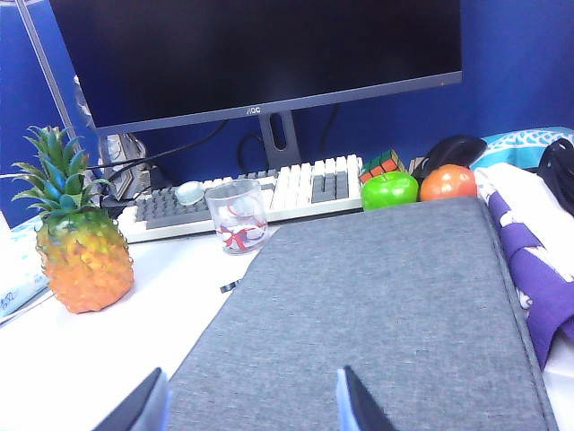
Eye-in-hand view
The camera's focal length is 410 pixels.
Q: Can you confirm the gray bag at pixel (377,306) lies to the right of the end effector? True or false?
A: true
